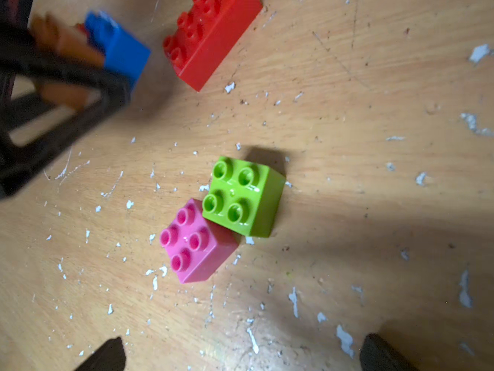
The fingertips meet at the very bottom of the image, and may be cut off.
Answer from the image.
Input: Robot self-check: advance 3.5 inches in gripper direction; still short of the green brick near (240, 203)? (Y/N)
Output: N
Input: What depth does the camera see the long red lego brick near (223, 12) at in inches?
Output: 5.7 inches
Input: How big is the gap between the gripper tips and the pink brick near (198, 243) in inches?
Output: 2.0 inches
Input: From the jaws, how far left or right is the long red lego brick near (223, 12) in inches?
Output: Left 0.3 inches
